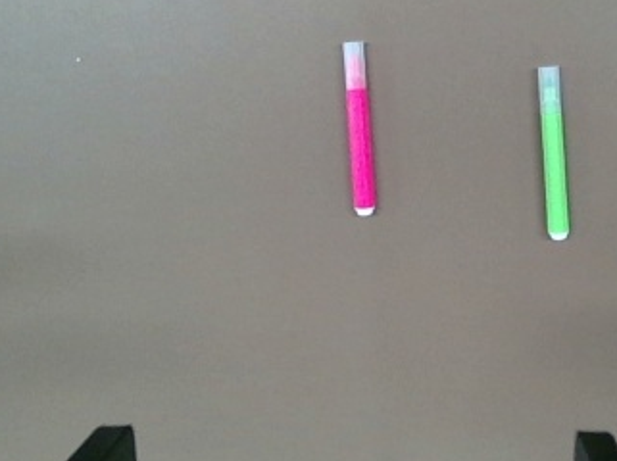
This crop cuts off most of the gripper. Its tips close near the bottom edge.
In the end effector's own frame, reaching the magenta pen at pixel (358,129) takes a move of 2.7 cm to the left, 5.0 cm up and 42.0 cm forward.
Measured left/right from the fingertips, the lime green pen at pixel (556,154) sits 12.5 cm to the right.
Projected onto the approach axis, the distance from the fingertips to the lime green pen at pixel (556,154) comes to 41.0 cm.
